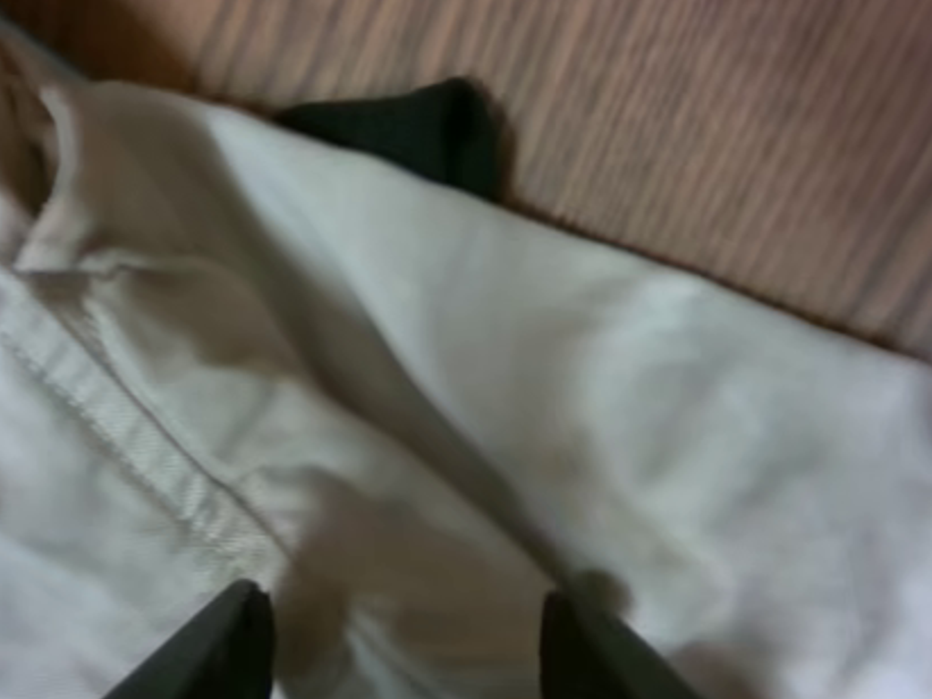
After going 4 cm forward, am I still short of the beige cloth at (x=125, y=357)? no
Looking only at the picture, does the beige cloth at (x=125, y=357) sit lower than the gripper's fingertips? no
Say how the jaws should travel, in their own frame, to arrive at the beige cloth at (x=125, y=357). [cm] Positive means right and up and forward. (-3.8, 2.8, 2.0)
